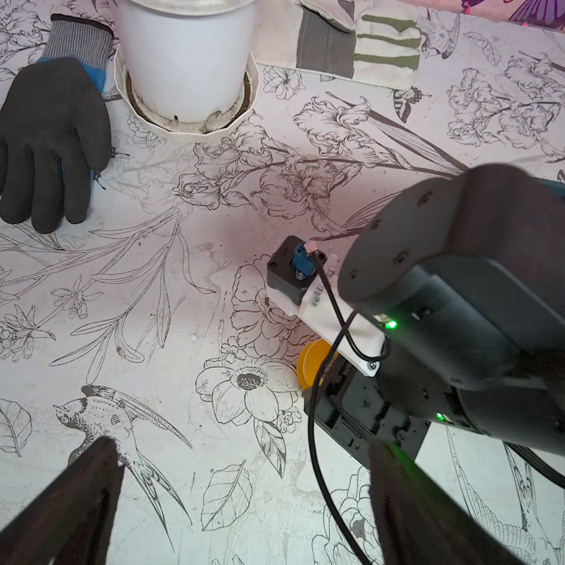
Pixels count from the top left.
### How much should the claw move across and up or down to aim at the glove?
left 201 mm; up 54 mm

